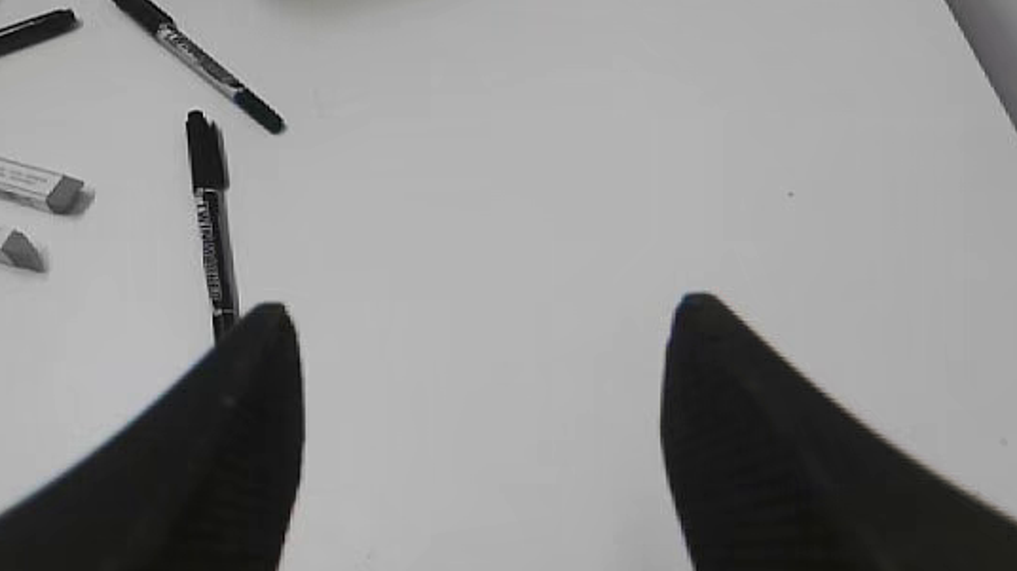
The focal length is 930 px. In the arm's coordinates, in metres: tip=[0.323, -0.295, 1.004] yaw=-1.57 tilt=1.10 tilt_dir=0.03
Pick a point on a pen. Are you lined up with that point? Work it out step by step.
Pen: at (211, 221)
Where the gripper would land if lowered straight down: below the image
Error right in the image ≈ -0.128 m
Error up in the image ≈ 0.186 m
Image right, in the arm's axes = (cos(yaw), sin(yaw)) = (cos(-1.57), sin(-1.57)) = (0.001, -1.000)
Image up, in the arm's axes = (-sin(yaw), cos(yaw)) = (1.000, 0.001)
Move = error right × image right + error up × image up = -0.128 × (0.001, -1.000) + 0.186 × (1.000, 0.001) = (0.186, 0.128) m
Target = tip + move = (0.323, -0.295) + (0.186, 0.128) = (0.509, -0.167) m
Length of the move = √(0.186² + 0.128²) = 0.226 m
Lined up (within 0.02 m)? 0.226 ≥ 0.02, so no
